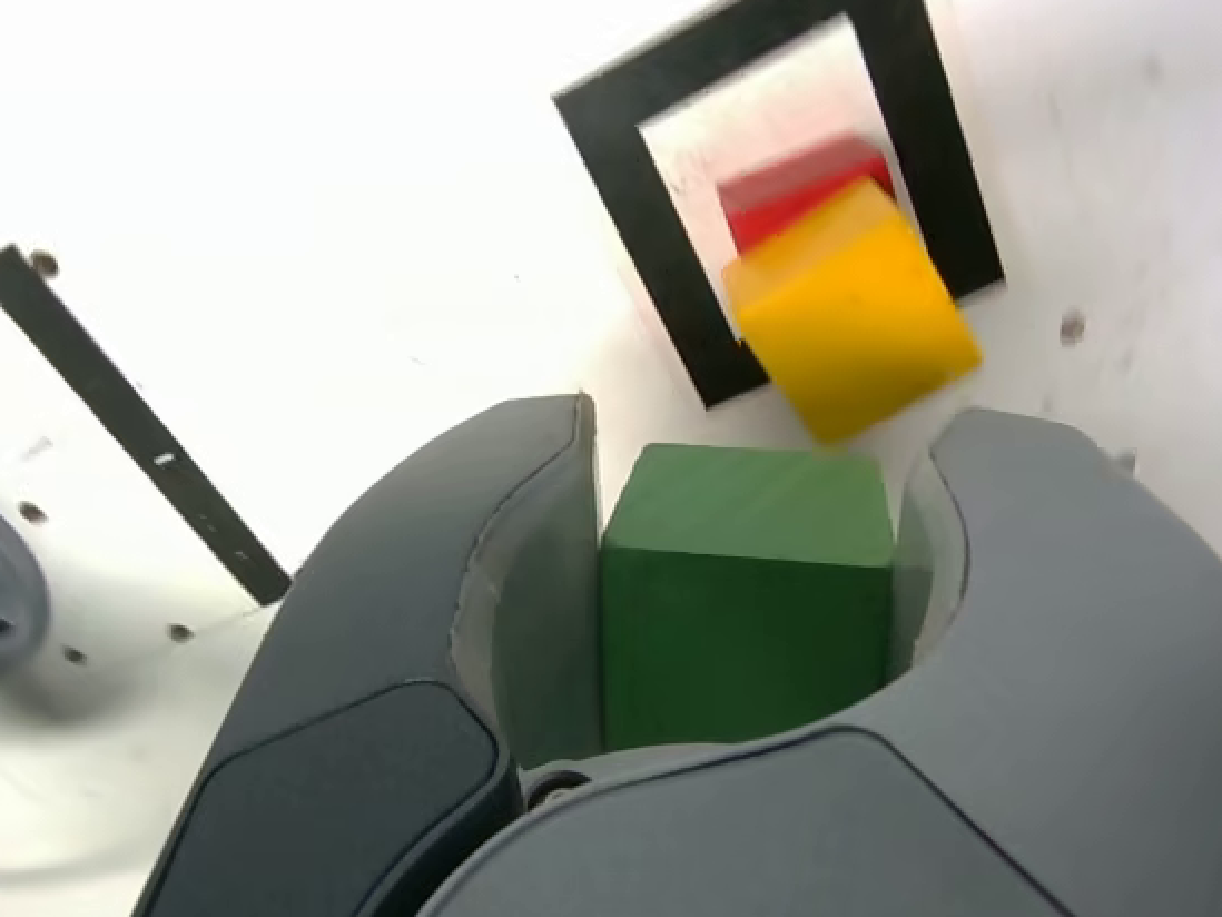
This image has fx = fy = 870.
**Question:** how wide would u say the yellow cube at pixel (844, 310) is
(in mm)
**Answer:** 39 millimeters.

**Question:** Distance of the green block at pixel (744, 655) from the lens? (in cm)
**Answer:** 11.7 centimeters.

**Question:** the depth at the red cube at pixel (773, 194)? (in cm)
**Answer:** 21.6 centimeters.

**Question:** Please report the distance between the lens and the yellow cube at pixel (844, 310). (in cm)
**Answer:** 18.2 centimeters.

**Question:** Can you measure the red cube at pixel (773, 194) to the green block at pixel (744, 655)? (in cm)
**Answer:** 13.9 centimeters.

